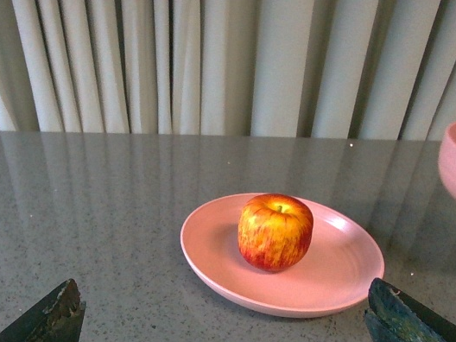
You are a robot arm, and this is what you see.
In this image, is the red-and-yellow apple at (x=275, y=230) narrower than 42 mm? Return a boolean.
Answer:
False
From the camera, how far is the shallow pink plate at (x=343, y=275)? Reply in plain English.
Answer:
The shallow pink plate at (x=343, y=275) appears at a camera distance of 330 mm.
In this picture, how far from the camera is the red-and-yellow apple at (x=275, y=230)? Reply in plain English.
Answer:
In camera coordinates, the red-and-yellow apple at (x=275, y=230) has a depth of 298 mm.
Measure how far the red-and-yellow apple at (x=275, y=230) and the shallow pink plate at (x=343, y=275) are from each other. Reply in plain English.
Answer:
The Euclidean distance from the red-and-yellow apple at (x=275, y=230) to the shallow pink plate at (x=343, y=275) measures 92 mm.
